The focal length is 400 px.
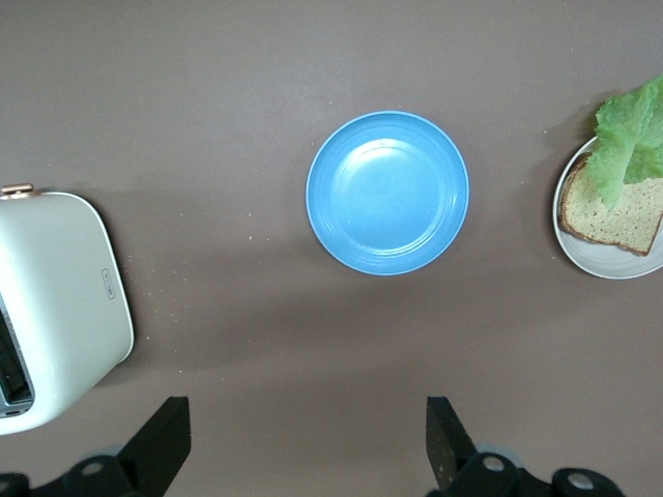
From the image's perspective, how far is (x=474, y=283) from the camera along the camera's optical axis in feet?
1.765

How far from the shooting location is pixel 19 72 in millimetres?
465

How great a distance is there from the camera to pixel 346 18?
18.28 inches

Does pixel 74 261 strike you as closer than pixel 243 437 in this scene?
Yes

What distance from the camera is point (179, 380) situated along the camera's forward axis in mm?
555

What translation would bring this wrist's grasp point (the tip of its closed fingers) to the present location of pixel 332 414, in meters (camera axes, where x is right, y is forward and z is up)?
(0.006, 0.409, -0.170)

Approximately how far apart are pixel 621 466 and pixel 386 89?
0.655m

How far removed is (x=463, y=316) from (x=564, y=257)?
0.507 ft

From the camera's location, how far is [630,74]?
19.20 inches

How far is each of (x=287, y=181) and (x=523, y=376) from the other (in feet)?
1.405

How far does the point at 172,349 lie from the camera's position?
1.789 ft

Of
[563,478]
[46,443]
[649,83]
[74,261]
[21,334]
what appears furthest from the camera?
[46,443]

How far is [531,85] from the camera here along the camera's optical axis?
0.487m

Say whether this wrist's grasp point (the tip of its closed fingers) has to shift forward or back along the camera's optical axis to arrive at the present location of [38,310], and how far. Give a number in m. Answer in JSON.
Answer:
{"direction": "forward", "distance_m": 0.204}

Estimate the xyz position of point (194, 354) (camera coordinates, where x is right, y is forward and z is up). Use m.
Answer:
(-0.193, 0.548, -0.140)

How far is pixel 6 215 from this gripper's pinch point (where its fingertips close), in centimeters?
36.7

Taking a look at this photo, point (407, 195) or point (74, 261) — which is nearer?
point (74, 261)

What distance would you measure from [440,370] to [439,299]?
10.5 centimetres

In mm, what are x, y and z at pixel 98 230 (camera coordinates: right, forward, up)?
(-284, 480, 27)

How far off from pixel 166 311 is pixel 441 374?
1.276ft

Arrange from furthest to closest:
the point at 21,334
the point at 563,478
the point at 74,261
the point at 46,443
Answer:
the point at 46,443 > the point at 74,261 > the point at 21,334 > the point at 563,478

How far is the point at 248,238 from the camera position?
1.694 ft

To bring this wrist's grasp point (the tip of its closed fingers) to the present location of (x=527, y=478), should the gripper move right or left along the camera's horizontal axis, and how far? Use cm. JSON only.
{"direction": "right", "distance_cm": 6.0}

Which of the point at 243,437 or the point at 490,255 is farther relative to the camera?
the point at 243,437

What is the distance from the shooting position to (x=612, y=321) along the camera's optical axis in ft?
1.824

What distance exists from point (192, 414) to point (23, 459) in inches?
10.03

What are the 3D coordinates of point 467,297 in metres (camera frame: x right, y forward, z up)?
(0.180, 0.542, -0.061)
